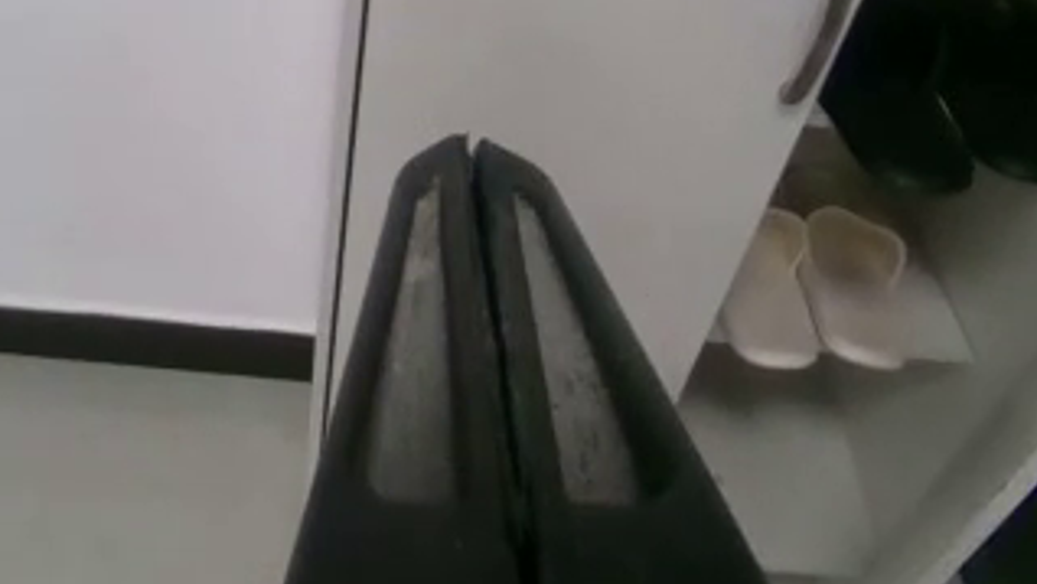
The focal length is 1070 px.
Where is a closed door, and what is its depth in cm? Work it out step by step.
Pixel: (601, 47)
Edges: (357, 82), (798, 135)
Size in the image = √((798 - 357)² + (135 - 82)²) = 444 px
Real size ≈ 25.0 cm
Depth = focal length · real size / size in the image = 1070 · 25.0 / 444 = 60.2 cm
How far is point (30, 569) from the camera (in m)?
1.030
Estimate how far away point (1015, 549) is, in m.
1.009
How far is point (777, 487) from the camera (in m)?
1.012
